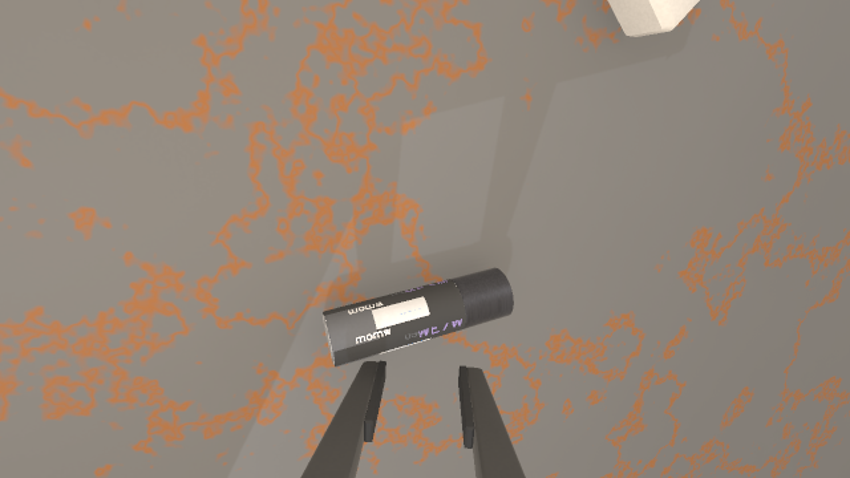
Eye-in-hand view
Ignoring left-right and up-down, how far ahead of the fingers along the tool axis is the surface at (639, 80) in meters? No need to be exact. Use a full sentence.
The gripper's remaining advance to be level with the surface at (639, 80) is 0.03 metres.
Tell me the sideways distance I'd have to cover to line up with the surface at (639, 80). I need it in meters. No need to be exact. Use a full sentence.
The sideways correction needed to align the end effector with the surface at (639, 80) is 0.06 metres right.
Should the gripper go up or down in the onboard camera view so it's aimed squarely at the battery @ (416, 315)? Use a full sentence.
From the wrist cam's viewpoint, getting the tool on the battery @ (416, 315) means going up.
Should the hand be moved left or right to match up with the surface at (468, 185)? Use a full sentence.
Relative to the end effector, the surface at (468, 185) falls on the right.
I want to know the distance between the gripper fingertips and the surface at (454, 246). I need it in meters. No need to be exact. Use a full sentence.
The surface at (454, 246) is located 0.04 metres from the end effector's fingertips.
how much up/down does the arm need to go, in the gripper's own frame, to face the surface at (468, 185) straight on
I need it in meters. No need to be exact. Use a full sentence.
In the wrist view, the vertical jog that puts the tool tip in line with the surface at (468, 185) is 0.05 metres up.
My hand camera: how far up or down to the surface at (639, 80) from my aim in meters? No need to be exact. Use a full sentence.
According to the wrist camera, the surface at (639, 80) sits relative to the claw's center line at 0.08 metres up.
